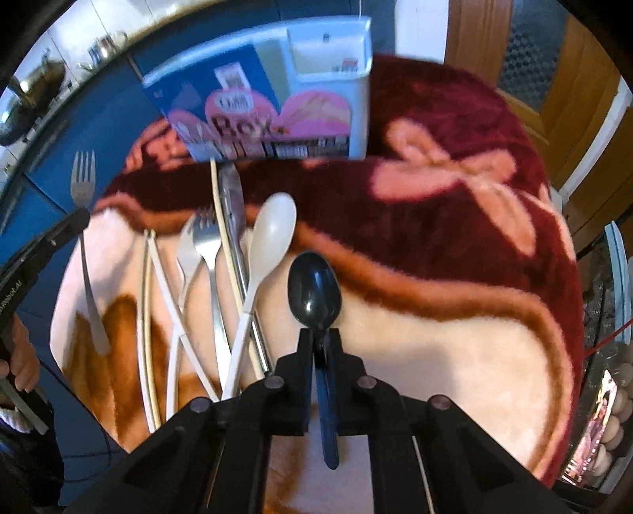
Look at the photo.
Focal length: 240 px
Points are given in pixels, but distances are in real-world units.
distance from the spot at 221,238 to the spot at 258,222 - 0.030 meters
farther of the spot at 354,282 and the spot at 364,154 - the spot at 364,154
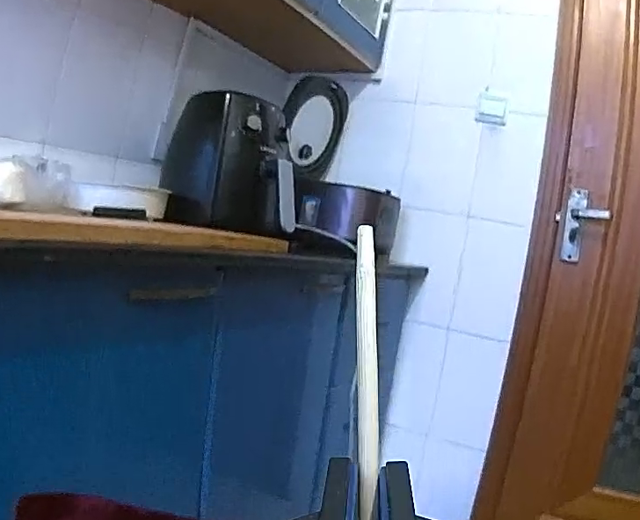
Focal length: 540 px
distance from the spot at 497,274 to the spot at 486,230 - 0.116 meters
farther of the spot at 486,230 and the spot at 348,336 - the spot at 486,230
